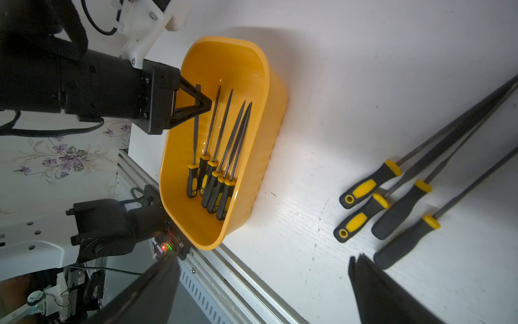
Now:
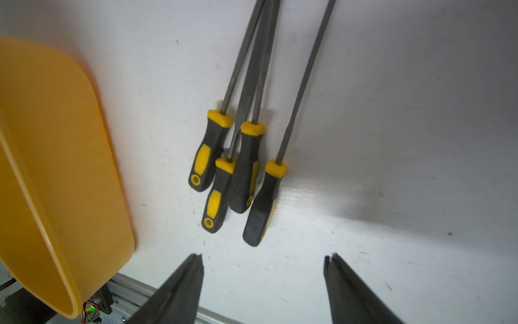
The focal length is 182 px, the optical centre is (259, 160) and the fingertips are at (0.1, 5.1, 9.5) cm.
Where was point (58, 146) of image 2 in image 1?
[263, 136]
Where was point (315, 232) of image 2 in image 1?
[437, 284]
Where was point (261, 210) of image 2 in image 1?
[405, 245]
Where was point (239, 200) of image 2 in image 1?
[387, 230]
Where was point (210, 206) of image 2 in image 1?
[352, 222]
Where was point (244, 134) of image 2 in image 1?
[418, 188]
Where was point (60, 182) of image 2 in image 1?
[253, 159]
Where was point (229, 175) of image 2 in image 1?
[384, 208]
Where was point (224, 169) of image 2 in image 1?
[380, 203]
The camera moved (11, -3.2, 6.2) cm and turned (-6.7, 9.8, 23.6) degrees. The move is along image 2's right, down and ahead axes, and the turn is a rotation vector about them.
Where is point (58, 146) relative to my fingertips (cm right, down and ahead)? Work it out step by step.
Same point in image 1: (263, 136)
Lens distortion: small
Corrected for the turn = (263, 136) rotated by (6.7, -9.8, -23.6) degrees = (217, 121)
Parallax in x = 217 - 58 = 159 px
Pixels from centre = 217 - 259 = -42 px
Depth = (focal length × move right - pixels from centre × move ahead) / parallax = (182 × 11 - (-42) × 6.2) / 159 = (2002 - (-260.4)) / 159 = 2262.4 / 159 = 14.2 cm
Right of the camera = (x - centre x) × depth / focal length = (58 - 259) × 14.2 / 182 = -15.7 cm
Down from the camera = (y - centre y) × depth / focal length = (146 - 160) × 14.2 / 182 = -1.1 cm
From the fingertips = (right, down, depth) - fingertips = (-15.7, -1.1, 14.2) - (0.1, 5.1, 9.5) = (-15.8, -6.2, 4.7) cm
Between the fingers? no
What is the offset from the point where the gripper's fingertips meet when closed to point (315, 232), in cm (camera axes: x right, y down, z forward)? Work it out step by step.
Same point in image 1: (437, 284)
Lens distortion: small
Corrected for the turn = (437, 284) rotated by (6.7, -9.8, -23.6) degrees = (402, 181)
Parallax in x = 402 - 315 = 87 px
Pixels from centre = 402 - 259 = 143 px
Depth = (focal length × move right - pixels from centre × move ahead) / parallax = (182 × 11 - 143 × 6.2) / 87 = (2002 - 886.6) / 87 = 1115.4 / 87 = 12.8 cm
Right of the camera ≈ 3.9 cm
Down from the camera ≈ 4.7 cm
From the fingertips = (right, down, depth) - fingertips = (3.9, 4.7, 12.8) - (0.1, 5.1, 9.5) = (3.8, -0.4, 3.3) cm
Between the fingers? no
